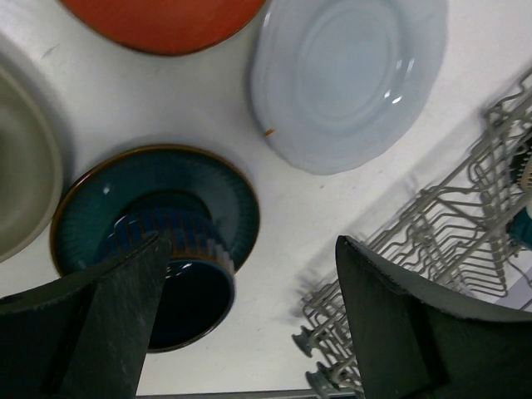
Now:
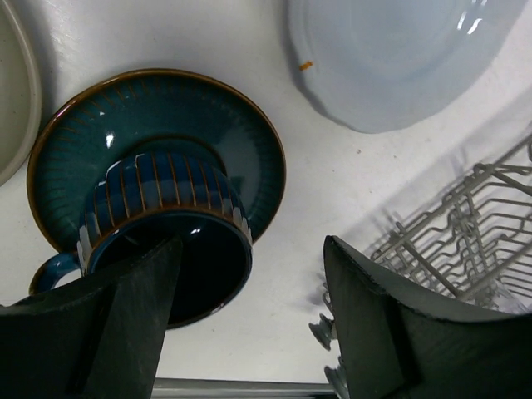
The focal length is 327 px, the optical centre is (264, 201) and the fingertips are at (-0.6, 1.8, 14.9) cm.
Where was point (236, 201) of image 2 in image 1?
[219, 240]
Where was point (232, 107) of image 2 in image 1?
[211, 166]
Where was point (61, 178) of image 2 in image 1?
[76, 232]
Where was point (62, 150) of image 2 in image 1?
[78, 210]
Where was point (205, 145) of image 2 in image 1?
[192, 195]
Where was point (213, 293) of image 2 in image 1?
[202, 319]
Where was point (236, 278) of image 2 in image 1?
[222, 305]
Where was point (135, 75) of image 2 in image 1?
[135, 152]
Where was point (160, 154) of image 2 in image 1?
[157, 208]
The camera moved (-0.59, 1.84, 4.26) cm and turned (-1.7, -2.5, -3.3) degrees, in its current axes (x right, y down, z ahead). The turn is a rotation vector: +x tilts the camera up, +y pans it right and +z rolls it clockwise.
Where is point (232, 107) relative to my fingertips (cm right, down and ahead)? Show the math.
Same point in image 1: (211, 166)
Lens distortion: small
With the camera's turn undone = (211, 166) rotated by (1.7, 2.5, 3.3) degrees = (228, 154)
Disparity in y = 154 - 107 = 47 px
Pixels from centre = 154 - 201 = -47 px
Depth = (focal length * move down - pixels from centre * move ahead) / disparity = (327 * 1.84 - (-47) * 4.26) / 47 = (601.68 - (-200.22)) / 47 = 801.9 / 47 = 17.1 cm
Right of the camera = (x - centre x) * depth / focal length = (232 - 264) * 17.1 / 327 = -1.7 cm
Down from the camera = (y - centre y) * depth / focal length = (107 - 201) * 17.1 / 327 = -4.9 cm
Offset = (right, down, depth) - fingertips = (-1.7, -4.9, 17.1) - (-0.6, 1.8, 14.9) = (-1.1, -6.7, 2.2) cm
Between the fingers? no
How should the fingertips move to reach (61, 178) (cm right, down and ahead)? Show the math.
Same point in image 1: (76, 232)
Lens distortion: small
With the camera's turn undone = (76, 232) rotated by (1.7, 2.5, 3.3) degrees = (94, 211)
Disparity in x = 94 - 61 = 33 px
Pixels from centre = 94 - 264 = -170 px
Depth = (focal length * move right - pixels from centre * move ahead) / disparity = (327 * (-0.59) - (-170) * 4.26) / 33 = (-192.93 - (-724.2)) / 33 = 531.27 / 33 = 16.1 cm
Right of the camera: about -10.2 cm
Down from the camera: about -1.2 cm
Offset = (right, down, depth) - fingertips = (-10.2, -1.2, 16.1) - (-0.6, 1.8, 14.9) = (-9.6, -3.0, 1.2) cm
Between the fingers? no
